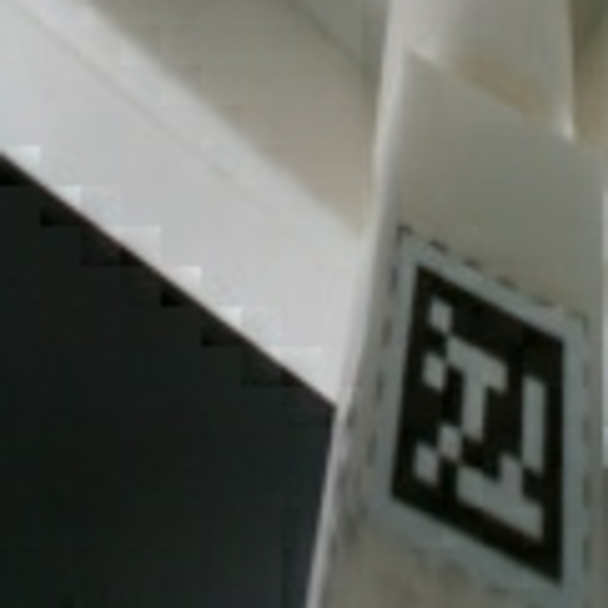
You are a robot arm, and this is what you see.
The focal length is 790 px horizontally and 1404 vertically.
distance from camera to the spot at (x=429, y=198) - 0.104m
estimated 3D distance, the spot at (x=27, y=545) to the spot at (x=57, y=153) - 0.142m
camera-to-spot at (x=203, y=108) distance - 0.134m
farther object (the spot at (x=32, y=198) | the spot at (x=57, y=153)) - the spot at (x=32, y=198)
